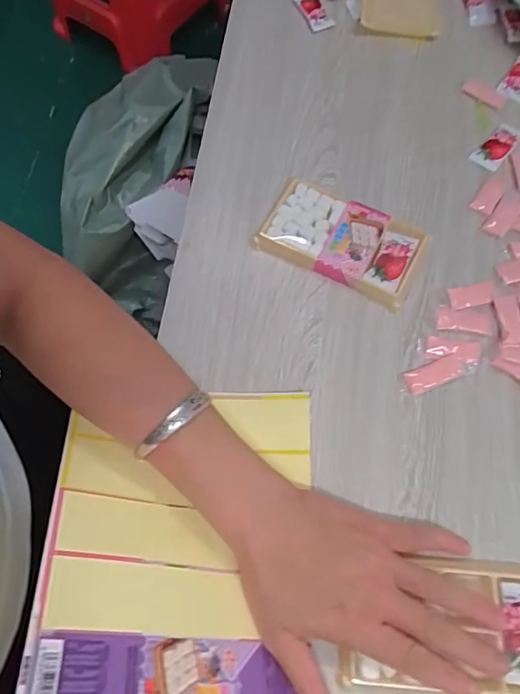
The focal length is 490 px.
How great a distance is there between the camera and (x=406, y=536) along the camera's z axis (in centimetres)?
32.1

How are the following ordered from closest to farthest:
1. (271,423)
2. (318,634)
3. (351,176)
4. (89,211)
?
(318,634) → (271,423) → (351,176) → (89,211)

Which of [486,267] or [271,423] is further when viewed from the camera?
[486,267]

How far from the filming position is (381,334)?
393mm

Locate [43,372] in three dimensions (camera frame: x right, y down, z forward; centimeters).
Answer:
(-13.3, 1.6, 29.8)

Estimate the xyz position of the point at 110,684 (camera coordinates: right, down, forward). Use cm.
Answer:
(-7.6, 17.1, 24.6)

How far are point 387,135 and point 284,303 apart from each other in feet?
0.716

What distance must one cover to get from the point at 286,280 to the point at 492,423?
0.644 ft

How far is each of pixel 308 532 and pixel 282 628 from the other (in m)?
0.058

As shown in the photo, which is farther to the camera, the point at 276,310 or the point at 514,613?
the point at 276,310

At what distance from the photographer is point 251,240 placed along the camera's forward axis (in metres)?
0.420

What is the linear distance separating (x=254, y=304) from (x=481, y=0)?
1.520 ft

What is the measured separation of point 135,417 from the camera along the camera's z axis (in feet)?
1.025

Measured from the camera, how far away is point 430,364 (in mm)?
382

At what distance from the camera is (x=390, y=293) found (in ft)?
1.311

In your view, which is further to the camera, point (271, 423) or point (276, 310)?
point (276, 310)

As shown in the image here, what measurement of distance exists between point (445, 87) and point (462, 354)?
1.016ft

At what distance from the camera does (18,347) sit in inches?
11.21

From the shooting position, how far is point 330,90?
1.651 feet

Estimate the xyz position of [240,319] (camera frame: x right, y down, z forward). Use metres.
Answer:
(-0.016, -0.023, 0.406)

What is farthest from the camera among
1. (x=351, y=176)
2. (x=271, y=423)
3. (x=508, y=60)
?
(x=508, y=60)

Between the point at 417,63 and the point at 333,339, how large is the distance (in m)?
0.345

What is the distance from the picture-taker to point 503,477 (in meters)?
0.356
